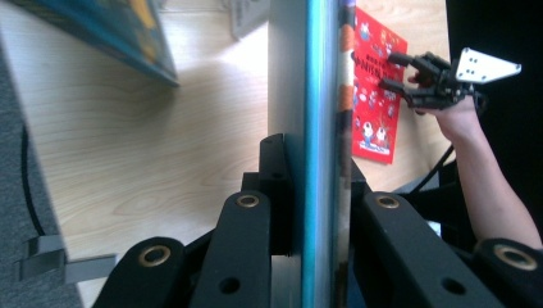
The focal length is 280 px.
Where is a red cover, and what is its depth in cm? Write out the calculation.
Position in the image: (375, 102)
Opposite edges: (372, 158), (381, 25)
Span in the image = √((381 - 372)² + (158 - 25)²) = 133 px
Physical span ≈ 24.3 cm
Depth = focal length · physical span / span in the image = 280 · 24.3 / 133 = 51.2 cm
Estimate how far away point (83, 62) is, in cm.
27.1
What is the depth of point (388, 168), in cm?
54.8
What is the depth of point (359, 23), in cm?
47.1
